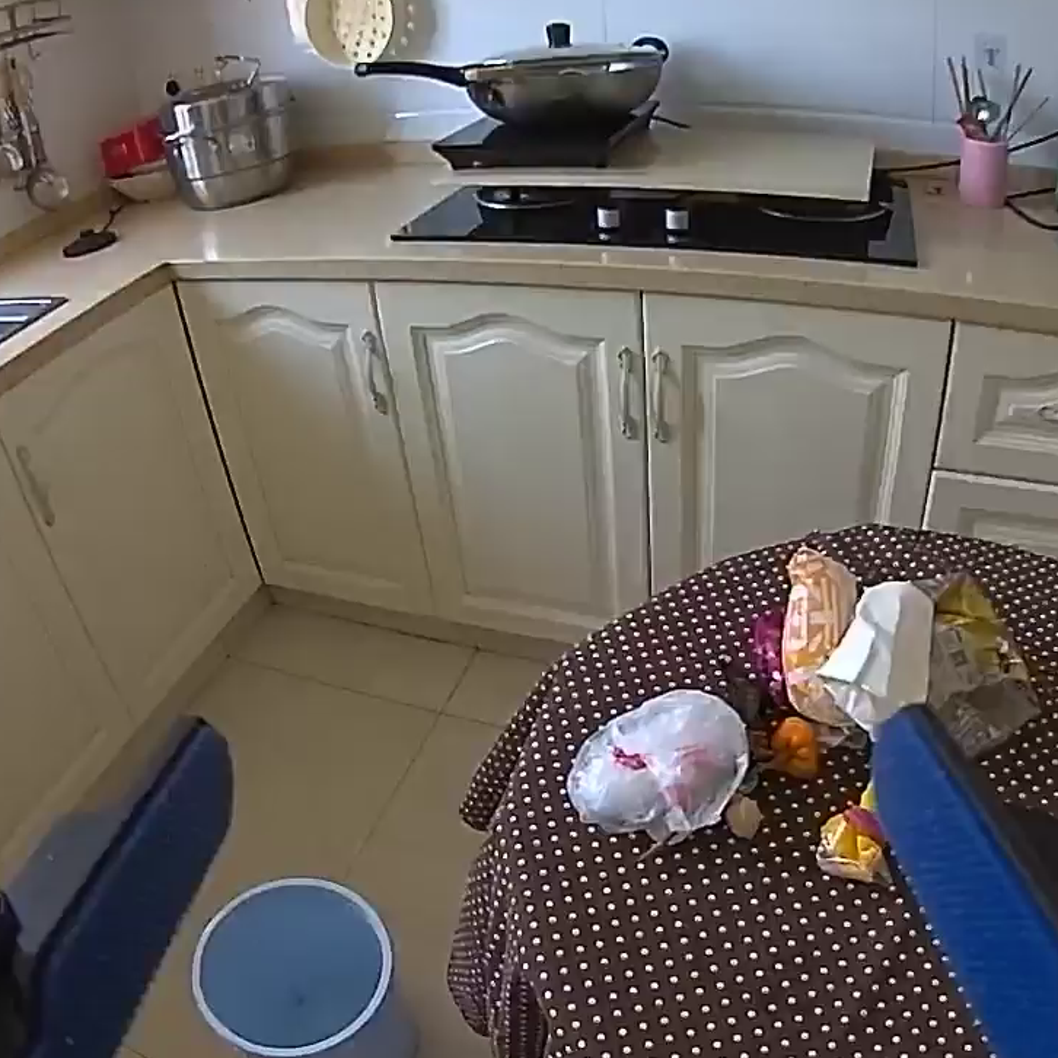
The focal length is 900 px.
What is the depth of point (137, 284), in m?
1.339
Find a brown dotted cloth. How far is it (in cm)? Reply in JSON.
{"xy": [761, 1052], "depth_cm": 40.0}
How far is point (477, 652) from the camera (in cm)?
169.7
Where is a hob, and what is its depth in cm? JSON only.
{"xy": [659, 222], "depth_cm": 121.9}
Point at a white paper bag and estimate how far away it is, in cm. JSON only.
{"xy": [878, 659], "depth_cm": 52.1}
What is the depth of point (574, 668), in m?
0.667
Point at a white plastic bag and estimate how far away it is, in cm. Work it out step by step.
Location: (659, 764)
Endpoints: (576, 810), (747, 732)
Span in pixels = sqrt((747 - 576)**2 + (810 - 732)**2) = 188 px
True span ~ 11.7 cm
Distance from the camera = focal length * true span / span in pixels = 900 * 11.7 / 188 = 56.0 cm
